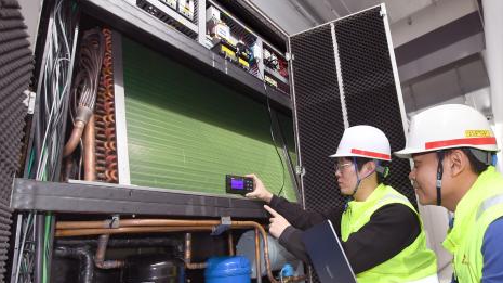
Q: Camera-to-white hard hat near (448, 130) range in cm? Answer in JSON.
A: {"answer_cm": 100.5}
